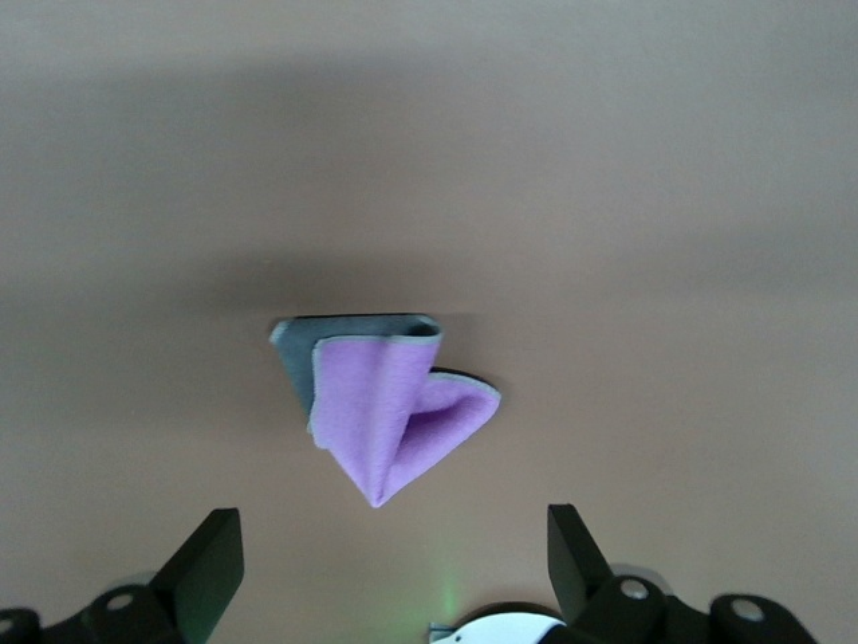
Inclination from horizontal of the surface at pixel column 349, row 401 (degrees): 27°
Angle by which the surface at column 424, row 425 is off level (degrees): 56°
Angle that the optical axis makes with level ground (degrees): 59°
